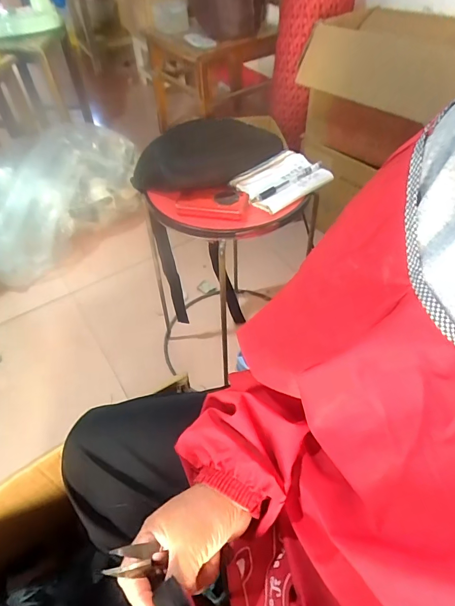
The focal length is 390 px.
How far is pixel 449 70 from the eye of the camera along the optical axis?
1092 mm

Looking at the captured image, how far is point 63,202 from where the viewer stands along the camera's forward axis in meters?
1.23

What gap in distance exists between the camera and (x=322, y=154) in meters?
1.16

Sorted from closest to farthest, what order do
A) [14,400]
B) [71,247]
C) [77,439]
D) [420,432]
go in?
[420,432], [77,439], [14,400], [71,247]

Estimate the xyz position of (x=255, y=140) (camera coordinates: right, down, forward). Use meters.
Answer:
(0.053, -0.306, 0.742)

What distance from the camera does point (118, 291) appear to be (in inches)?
47.81

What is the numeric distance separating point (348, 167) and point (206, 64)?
0.69 metres

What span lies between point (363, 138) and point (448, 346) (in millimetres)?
1068

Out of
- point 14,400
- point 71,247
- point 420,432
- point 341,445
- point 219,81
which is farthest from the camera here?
point 219,81

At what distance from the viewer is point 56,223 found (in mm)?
1236

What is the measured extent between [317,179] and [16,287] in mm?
984

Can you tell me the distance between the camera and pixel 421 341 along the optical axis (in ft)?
0.78

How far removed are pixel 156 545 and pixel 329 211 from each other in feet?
3.18

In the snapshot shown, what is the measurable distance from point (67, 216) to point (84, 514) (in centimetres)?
98.2

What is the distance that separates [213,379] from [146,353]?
201 millimetres

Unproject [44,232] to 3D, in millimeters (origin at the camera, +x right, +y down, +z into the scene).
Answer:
(-565, -218, 1218)

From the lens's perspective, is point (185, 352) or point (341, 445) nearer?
point (341, 445)

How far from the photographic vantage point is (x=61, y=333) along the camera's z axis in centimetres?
110.1

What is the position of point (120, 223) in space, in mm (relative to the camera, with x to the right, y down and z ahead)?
(-365, -274, 1355)

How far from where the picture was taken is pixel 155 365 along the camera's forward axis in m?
1.06

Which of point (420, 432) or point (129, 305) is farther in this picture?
point (129, 305)

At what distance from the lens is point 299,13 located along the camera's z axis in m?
1.34

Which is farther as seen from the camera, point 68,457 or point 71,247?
point 71,247
